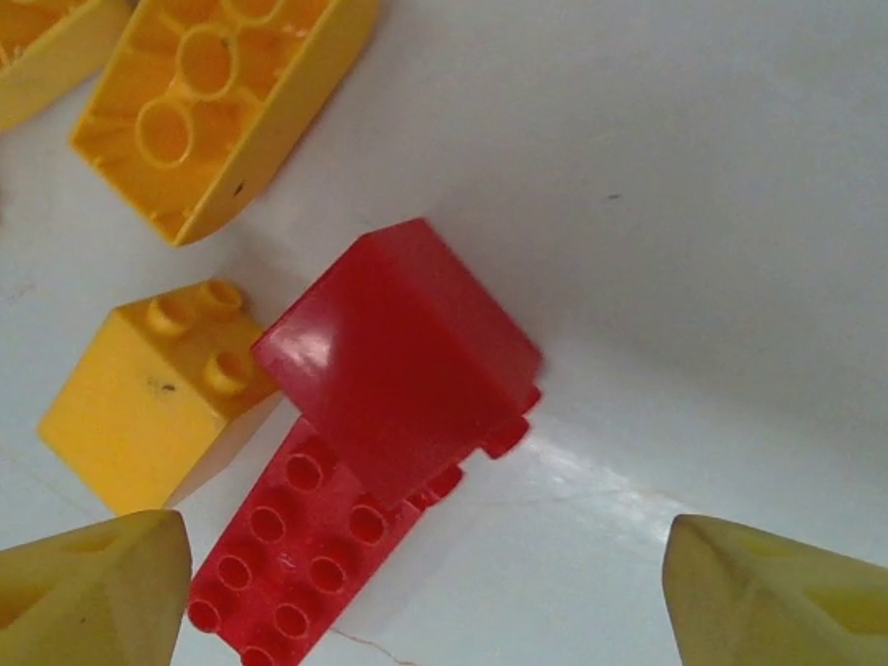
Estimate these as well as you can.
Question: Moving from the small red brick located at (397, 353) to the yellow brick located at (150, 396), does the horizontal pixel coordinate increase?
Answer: no

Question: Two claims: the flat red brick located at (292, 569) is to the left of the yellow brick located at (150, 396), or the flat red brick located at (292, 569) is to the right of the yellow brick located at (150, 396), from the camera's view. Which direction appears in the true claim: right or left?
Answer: right

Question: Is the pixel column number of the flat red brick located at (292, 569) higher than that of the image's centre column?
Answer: no

